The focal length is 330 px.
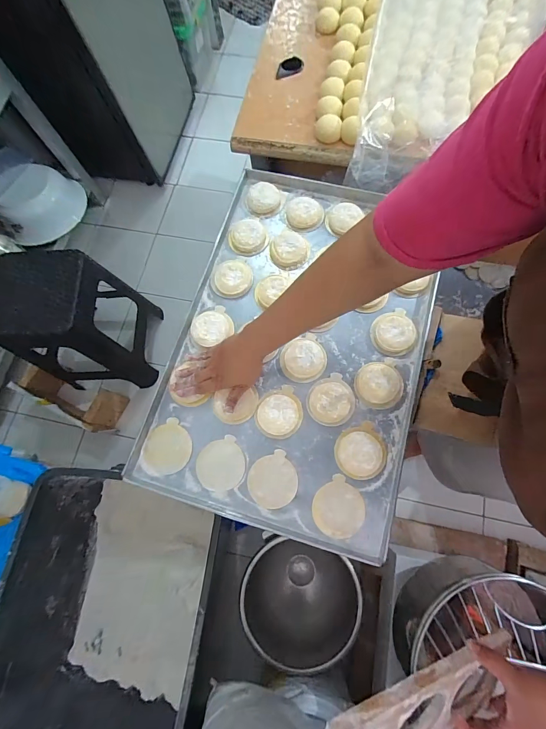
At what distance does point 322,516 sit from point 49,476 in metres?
0.748

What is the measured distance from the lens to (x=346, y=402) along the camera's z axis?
1.701 ft

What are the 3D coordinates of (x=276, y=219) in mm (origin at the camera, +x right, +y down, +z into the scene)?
(10, -283, 657)

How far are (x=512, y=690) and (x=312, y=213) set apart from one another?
71.5 cm

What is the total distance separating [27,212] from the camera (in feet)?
4.589

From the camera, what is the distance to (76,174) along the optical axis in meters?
1.549

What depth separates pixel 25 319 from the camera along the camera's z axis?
988 mm

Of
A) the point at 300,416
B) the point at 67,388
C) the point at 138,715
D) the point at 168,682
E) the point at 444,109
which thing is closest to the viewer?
the point at 300,416

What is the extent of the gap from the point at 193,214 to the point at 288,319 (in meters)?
1.376

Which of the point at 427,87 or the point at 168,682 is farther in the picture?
the point at 168,682

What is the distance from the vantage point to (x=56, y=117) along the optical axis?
1.356 m

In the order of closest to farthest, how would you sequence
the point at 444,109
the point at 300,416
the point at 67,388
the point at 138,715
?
the point at 300,416 → the point at 444,109 → the point at 138,715 → the point at 67,388

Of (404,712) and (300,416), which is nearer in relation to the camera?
(404,712)

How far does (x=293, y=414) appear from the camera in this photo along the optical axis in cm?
52.4

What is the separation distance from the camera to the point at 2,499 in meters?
0.864

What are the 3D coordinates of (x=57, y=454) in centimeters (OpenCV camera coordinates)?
(-83.6, 35.5, 133.4)

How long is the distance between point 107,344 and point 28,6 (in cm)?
103.7

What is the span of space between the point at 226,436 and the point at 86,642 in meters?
1.103

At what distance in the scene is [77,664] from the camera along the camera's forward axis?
1.081m

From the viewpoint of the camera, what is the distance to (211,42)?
181.7cm

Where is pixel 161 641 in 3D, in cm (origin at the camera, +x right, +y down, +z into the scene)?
(-36.1, 91.5, 109.6)

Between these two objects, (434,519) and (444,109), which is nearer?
(444,109)

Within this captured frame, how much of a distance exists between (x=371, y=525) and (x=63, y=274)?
1.066 m
